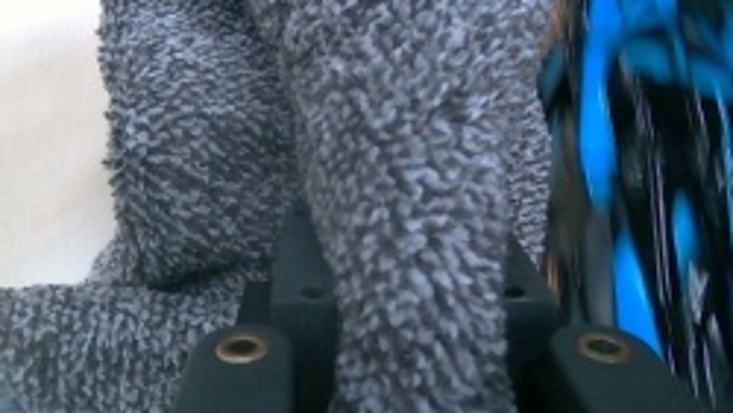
**Please report the distance between the lens and the grey terry cloth at (350, 89). Report lengths in cm.**
7.7

**How far is the surface at (268, 7) from where the picture was taken (cm)?**
8.6

**Say the depth of the surface at (391, 92). Report lengths in cm.**
7.6

**Give me the depth of the surface at (332, 45). Report lengths in cm.**
7.9

